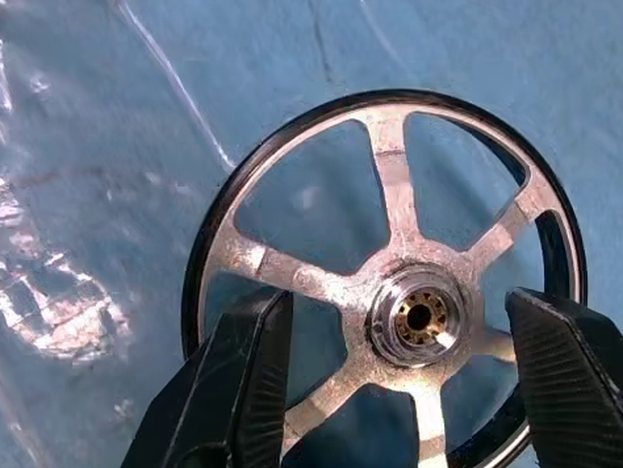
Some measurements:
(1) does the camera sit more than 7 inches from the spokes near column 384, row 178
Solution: no
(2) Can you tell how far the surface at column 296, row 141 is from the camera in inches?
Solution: The estimated depth of the surface at column 296, row 141 from the camera is 4.0 inches.
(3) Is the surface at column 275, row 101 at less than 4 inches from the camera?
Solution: no
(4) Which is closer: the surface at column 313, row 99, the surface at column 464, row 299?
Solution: Comparing the surface at column 313, row 99 and the surface at column 464, row 299, the smaller distance from the camera belongs to the surface at column 464, row 299.
